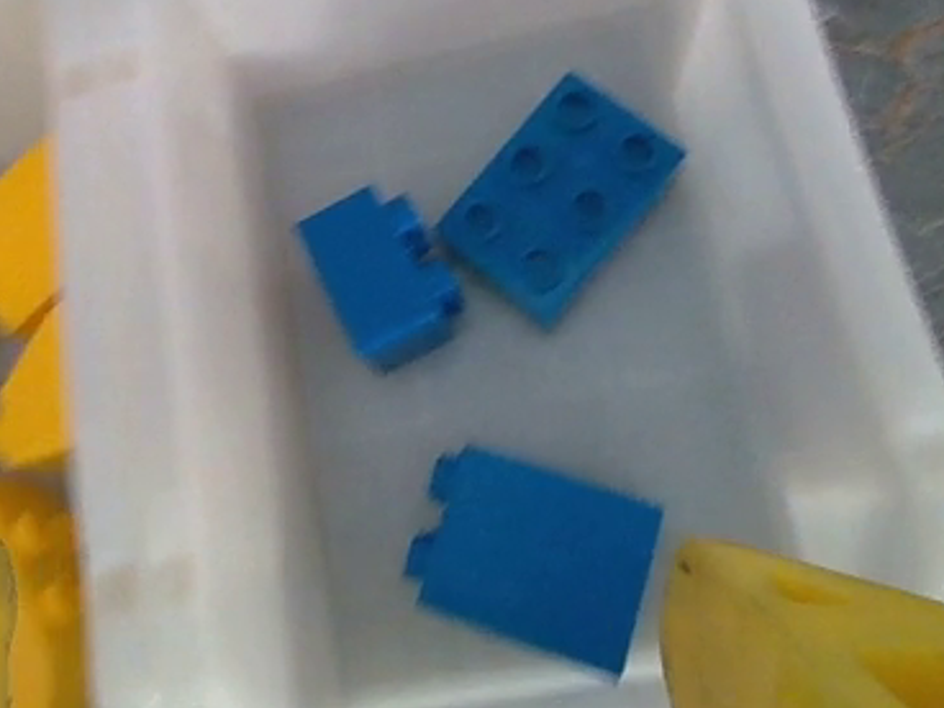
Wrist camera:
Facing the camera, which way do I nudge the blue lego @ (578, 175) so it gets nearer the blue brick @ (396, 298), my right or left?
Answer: Right.
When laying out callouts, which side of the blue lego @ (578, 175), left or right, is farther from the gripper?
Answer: Right.
